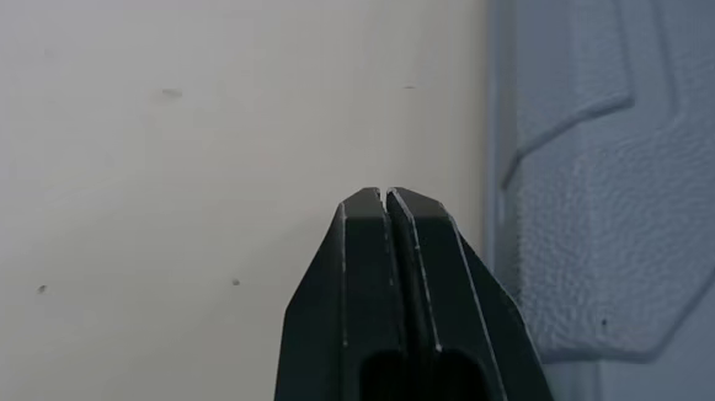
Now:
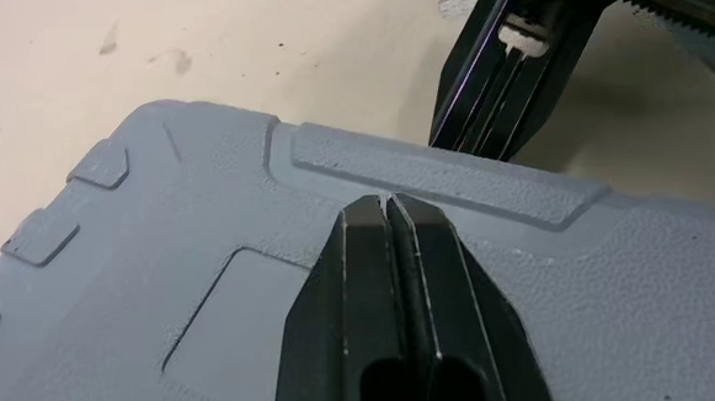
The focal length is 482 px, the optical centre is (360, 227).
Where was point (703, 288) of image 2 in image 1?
out of view
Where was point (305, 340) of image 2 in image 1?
on the gripper
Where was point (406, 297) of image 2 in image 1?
on the gripper
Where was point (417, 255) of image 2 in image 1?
on the gripper
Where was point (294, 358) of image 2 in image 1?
on the gripper
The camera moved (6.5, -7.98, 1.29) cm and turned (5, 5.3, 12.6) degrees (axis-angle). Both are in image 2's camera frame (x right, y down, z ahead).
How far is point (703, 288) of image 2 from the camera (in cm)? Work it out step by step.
Same point in image 1: out of view, so can't triangulate
Depth by eye ≈ 8.5 cm
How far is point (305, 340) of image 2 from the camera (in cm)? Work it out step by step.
Same point in image 1: it moves with the camera, so can't triangulate
Depth by eye ≈ 6.2 cm
